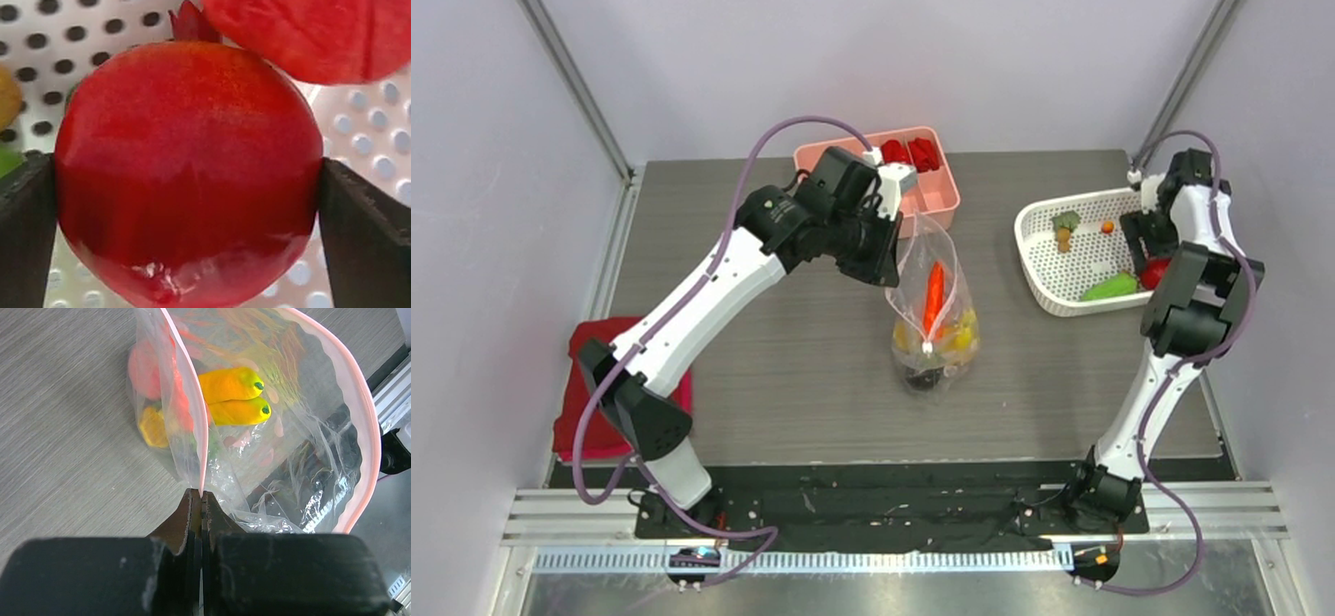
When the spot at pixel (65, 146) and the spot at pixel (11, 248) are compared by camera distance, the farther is the spot at pixel (65, 146).
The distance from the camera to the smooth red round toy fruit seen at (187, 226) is 0.122 m.
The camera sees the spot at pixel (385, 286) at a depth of 0.096 m.
